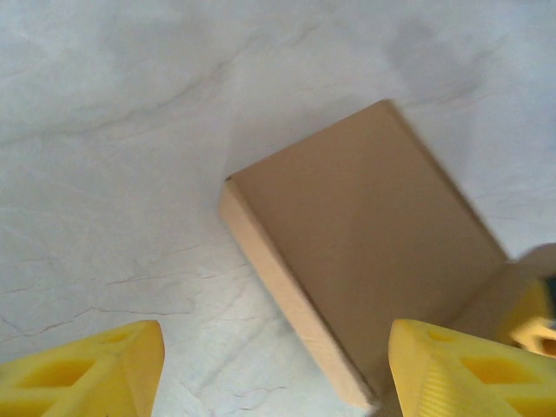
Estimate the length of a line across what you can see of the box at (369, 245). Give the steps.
Physical size ≈ 15.1 cm
Opposite edges: (281, 308), (454, 186)
Apparent size = √((454 - 281)² + (308 - 186)²) = 212 px
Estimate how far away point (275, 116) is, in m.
0.28
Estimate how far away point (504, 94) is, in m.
0.40
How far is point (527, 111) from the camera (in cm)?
40.4
